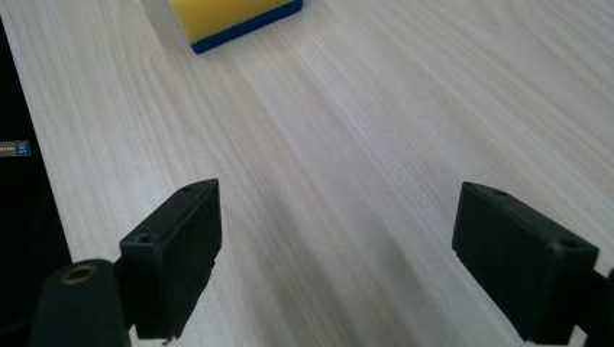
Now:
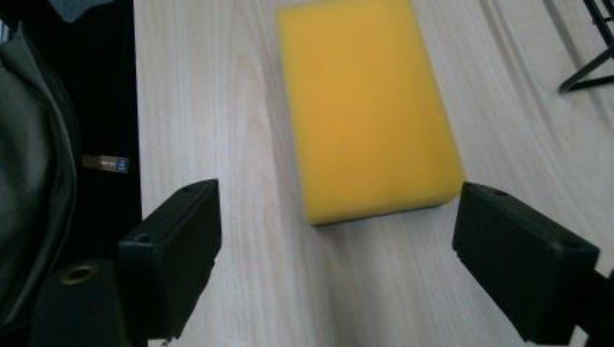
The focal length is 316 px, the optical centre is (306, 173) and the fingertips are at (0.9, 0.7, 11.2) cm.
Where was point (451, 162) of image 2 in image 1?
out of view
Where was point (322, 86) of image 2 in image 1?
out of view
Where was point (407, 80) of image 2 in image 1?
out of view
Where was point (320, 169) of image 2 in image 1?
out of view
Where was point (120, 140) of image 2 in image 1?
[17, 128]
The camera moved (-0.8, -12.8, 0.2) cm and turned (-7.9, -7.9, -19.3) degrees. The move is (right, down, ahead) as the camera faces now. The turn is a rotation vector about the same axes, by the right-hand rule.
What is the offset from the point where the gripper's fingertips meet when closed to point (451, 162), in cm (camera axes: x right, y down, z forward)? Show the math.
Match in image 1: out of view, so can't triangulate
Depth by eye ≈ 13.2 cm
Right of the camera = (x − centre x) × depth / focal length = (451 − 306) × 13.2 / 316 = 6.1 cm
Down from the camera = (y − centre y) × depth / focal length = (162 − 173) × 13.2 / 316 = -0.5 cm
Offset = (right, down, depth) − fingertips = (6.1, -0.5, 13.2) − (0.9, 0.7, 11.2) = (5.2, -1.2, 2.0) cm
Would closing now pinch that exact spot? no
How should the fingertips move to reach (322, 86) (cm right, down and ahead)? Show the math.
Match in image 1: out of view, so can't triangulate
Depth by eye ≈ 14.6 cm
Right of the camera = (x − centre x) × depth / focal length = (322 − 306) × 14.6 / 316 = 0.7 cm
Down from the camera = (y − centre y) × depth / focal length = (86 − 173) × 14.6 / 316 = -4.0 cm
Offset = (right, down, depth) − fingertips = (0.7, -4.0, 14.6) − (0.9, 0.7, 11.2) = (-0.2, -4.7, 3.4) cm
Would closing now pinch that exact spot? no
